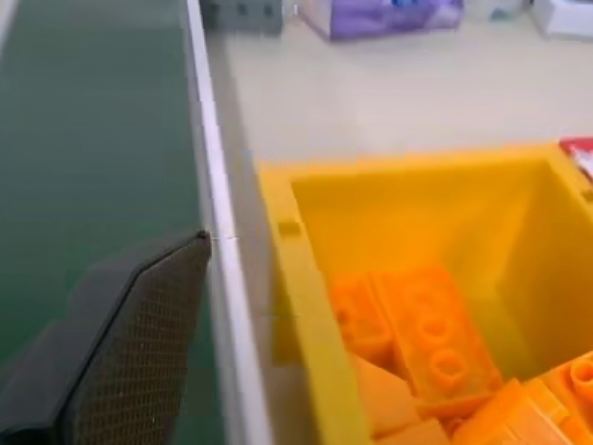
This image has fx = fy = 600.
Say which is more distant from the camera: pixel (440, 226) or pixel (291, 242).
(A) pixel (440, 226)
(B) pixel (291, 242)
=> A
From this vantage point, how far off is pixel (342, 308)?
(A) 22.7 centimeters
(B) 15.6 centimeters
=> A
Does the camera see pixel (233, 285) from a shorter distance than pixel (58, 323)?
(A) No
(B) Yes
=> A
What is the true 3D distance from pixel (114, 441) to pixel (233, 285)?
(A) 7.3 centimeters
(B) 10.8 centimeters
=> B
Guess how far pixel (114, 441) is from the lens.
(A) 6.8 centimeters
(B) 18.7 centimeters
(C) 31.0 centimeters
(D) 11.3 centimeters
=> A
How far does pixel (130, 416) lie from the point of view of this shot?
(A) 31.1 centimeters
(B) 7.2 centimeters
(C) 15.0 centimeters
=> B
